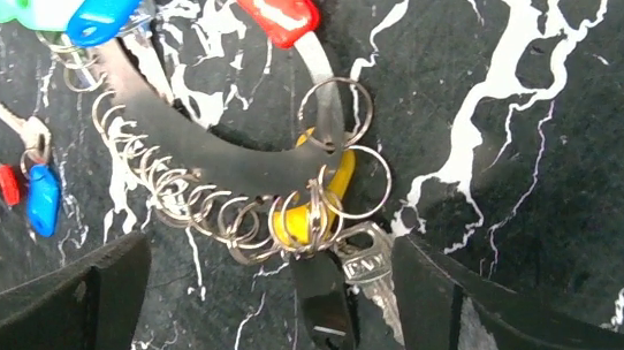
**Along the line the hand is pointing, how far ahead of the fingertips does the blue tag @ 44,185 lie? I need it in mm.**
Approximately 91 mm.

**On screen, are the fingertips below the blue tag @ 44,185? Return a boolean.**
True.

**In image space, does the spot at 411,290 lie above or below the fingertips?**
In the camera image, the spot at 411,290 is below the fingertips.

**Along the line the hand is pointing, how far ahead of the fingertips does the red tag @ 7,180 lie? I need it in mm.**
Approximately 102 mm.

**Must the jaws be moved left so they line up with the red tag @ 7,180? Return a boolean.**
true

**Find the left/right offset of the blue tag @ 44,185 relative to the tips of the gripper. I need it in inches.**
Something like 5.0 in left.

